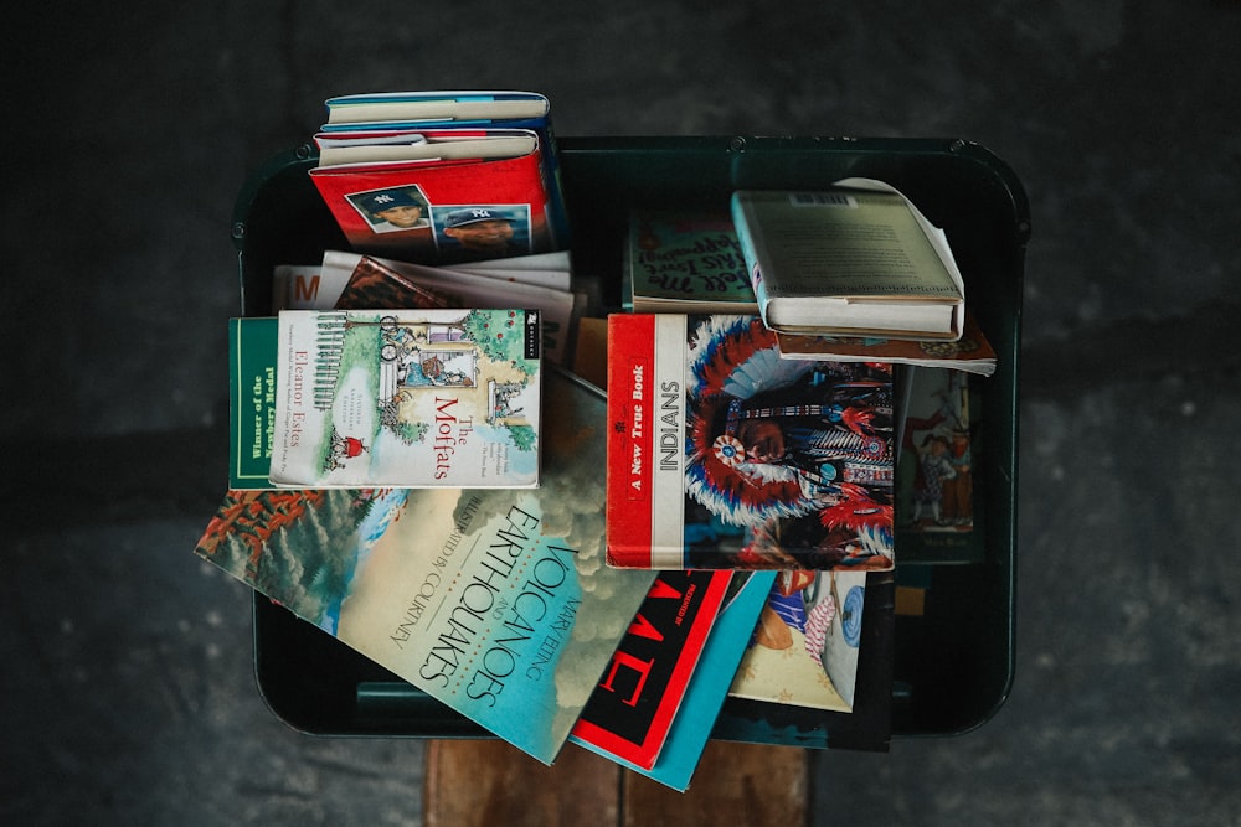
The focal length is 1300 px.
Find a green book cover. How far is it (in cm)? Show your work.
Location: (251, 401)
Endpoints: (248, 487), (253, 319)
Apparent size = sqrt((253 - 248)^2 + (487 - 319)^2) = 168 px
True size ≈ 12.4 cm
Distance = focal length * true size / apparent size = 1300 * 12.4 / 168 = 96.0 cm
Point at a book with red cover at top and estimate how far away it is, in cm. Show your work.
Location: (743, 450)
Endpoints: (609, 396), (890, 510)
Apparent size = sqrt((890 - 609)^2 + (510 - 396)^2) = 303 px
True size ≈ 21.2 cm
Distance = focal length * true size / apparent size = 1300 * 21.2 / 303 = 91.0 cm
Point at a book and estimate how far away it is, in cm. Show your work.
Location: (456, 580)
Endpoints: (199, 543), (638, 603)
Apparent size = sqrt((638 - 199)^2 + (603 - 543)^2) = 443 px
True size ≈ 32.7 cm
Distance = focal length * true size / apparent size = 1300 * 32.7 / 443 = 96.0 cm
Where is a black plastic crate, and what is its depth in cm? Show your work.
Location: (598, 212)
Endpoints: (257, 597), (1014, 367)
Apparent size = sqrt((1014 - 257)^2 + (597 - 367)^2) = 791 px
True size ≈ 60.6 cm
Distance = focal length * true size / apparent size = 1300 * 60.6 / 791 = 99.6 cm
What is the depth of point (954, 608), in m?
1.042
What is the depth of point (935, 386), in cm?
100.4
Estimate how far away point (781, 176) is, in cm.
98.0
